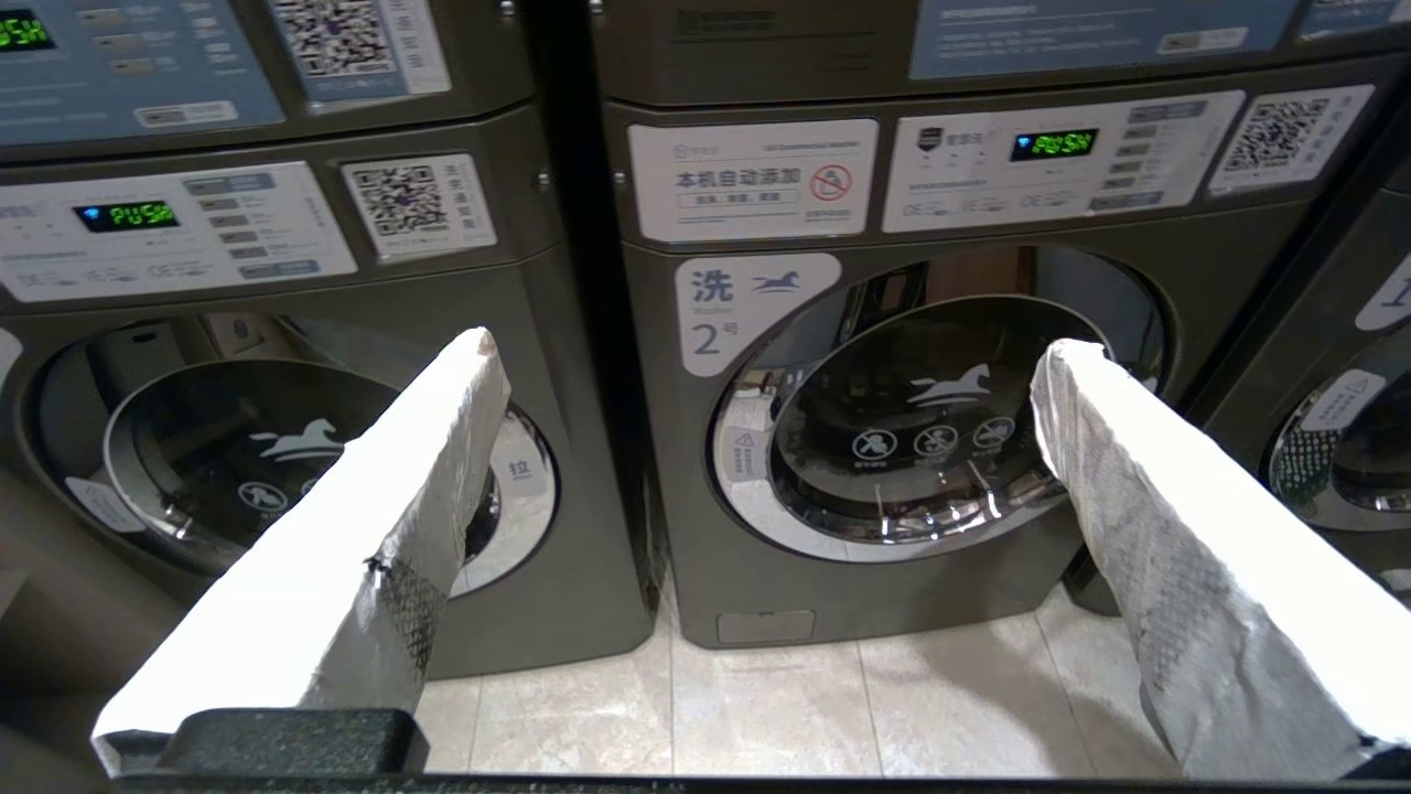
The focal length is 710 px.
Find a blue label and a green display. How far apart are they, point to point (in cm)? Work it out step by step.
Blue label: at (982, 36), depth ~ 50.9 cm
Green display: at (149, 213), depth ~ 55.9 cm
Offset across the image ~ 65.3 cm
Depth offset = 55.9 - 50.9 = 5.0 cm
Distance = sqrt(offset across the image**2 + depth offset**2) = sqrt(65.3**2 + 5.0**2) = 65.5 cm
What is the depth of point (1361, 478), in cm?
96.9
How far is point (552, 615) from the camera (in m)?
1.155
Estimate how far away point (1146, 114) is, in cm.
56.6
